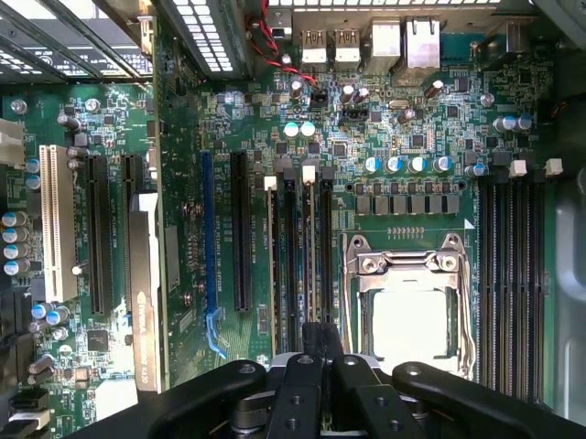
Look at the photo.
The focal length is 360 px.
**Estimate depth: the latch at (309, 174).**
About 19.1 centimeters.

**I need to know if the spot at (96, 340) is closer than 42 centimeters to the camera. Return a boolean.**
True

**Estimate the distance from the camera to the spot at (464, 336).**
About 21.1 centimeters.

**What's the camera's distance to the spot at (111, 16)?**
About 13.5 centimeters.

